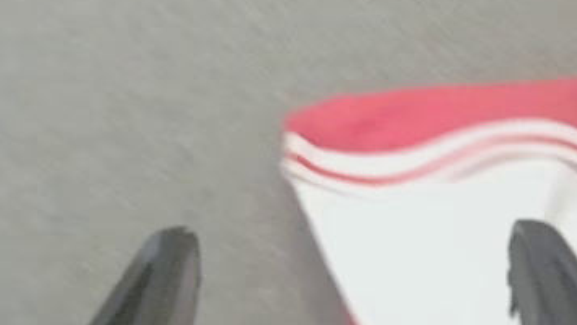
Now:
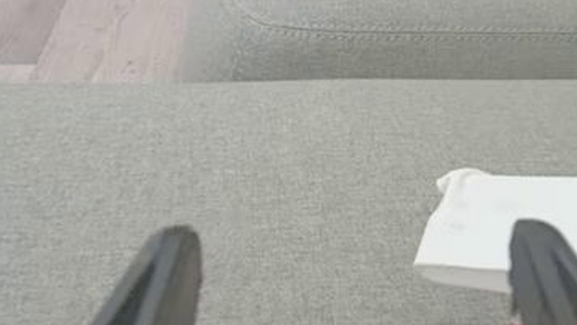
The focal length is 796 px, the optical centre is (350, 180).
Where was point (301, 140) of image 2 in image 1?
out of view
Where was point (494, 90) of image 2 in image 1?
out of view
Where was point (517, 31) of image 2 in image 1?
out of view
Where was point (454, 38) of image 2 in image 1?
out of view
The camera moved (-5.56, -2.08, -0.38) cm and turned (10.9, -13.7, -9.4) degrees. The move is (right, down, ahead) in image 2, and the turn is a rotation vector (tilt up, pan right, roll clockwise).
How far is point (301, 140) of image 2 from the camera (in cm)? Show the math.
Same point in image 1: out of view, so can't triangulate
Depth by eye ≈ 37.0 cm
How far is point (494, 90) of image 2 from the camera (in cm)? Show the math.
Same point in image 1: out of view, so can't triangulate
Depth by eye ≈ 43.9 cm
